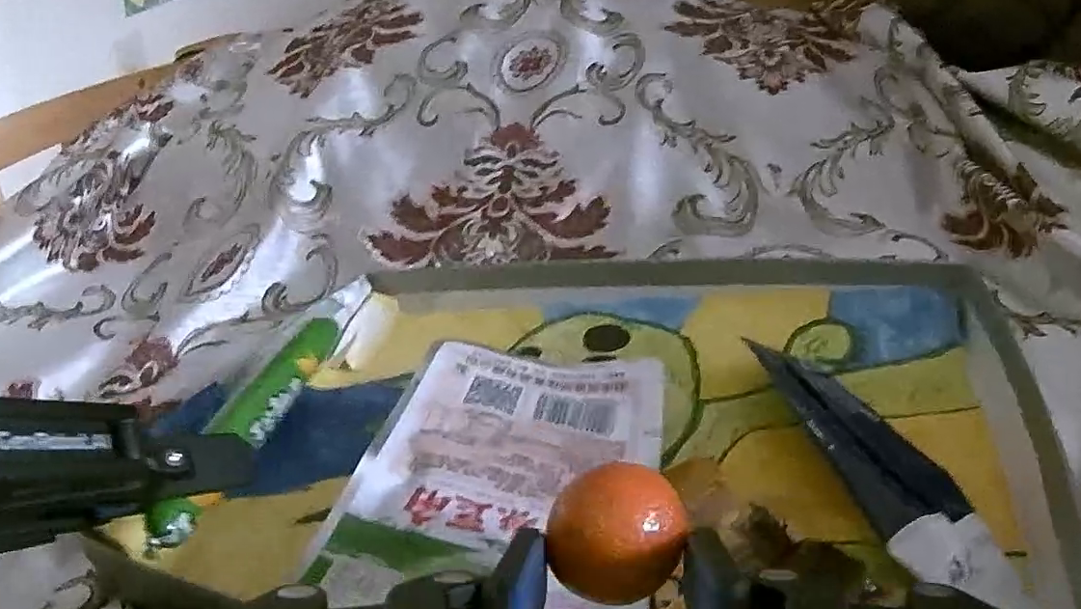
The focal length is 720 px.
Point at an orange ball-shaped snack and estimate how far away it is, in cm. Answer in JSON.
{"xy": [617, 528], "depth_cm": 13.5}
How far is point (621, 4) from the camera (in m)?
0.58
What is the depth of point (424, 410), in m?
0.25
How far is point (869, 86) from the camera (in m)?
0.53
